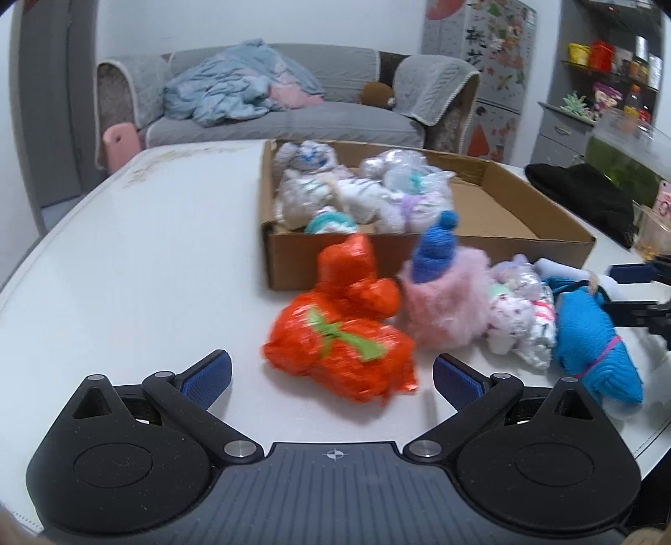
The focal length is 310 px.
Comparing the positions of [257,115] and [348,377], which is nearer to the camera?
[348,377]

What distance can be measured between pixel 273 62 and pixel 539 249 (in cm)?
159.9

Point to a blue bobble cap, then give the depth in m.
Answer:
(434,253), 0.162 m

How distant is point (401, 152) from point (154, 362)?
0.343 metres

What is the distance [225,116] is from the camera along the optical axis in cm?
101.9

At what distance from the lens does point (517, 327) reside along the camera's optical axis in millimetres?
158

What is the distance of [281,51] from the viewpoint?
1333mm

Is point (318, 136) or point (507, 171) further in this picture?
point (318, 136)

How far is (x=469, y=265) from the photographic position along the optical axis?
0.542 feet

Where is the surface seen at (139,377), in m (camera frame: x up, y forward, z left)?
(-0.053, 0.149, 0.112)

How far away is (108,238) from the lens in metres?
0.250

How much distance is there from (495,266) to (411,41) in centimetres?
196.1

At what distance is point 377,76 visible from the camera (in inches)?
57.73

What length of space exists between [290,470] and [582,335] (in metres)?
0.183

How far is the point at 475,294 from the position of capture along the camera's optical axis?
0.526ft

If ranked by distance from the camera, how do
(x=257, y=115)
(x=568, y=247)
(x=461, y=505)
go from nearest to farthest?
(x=461, y=505), (x=568, y=247), (x=257, y=115)

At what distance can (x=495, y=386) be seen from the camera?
0.298ft

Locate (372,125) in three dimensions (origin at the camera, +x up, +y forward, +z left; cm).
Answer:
(65.2, 116.9, -14.8)
